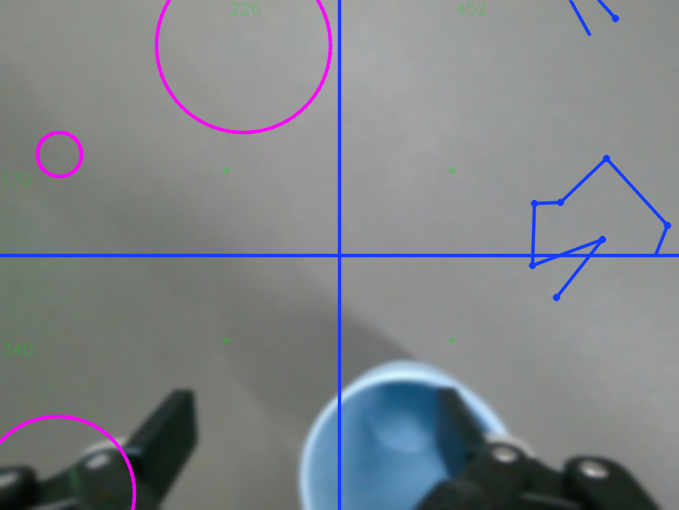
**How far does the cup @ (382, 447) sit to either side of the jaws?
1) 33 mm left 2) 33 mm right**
2

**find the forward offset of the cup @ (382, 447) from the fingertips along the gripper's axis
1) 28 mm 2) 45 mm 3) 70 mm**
3

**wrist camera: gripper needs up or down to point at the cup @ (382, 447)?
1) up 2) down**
2

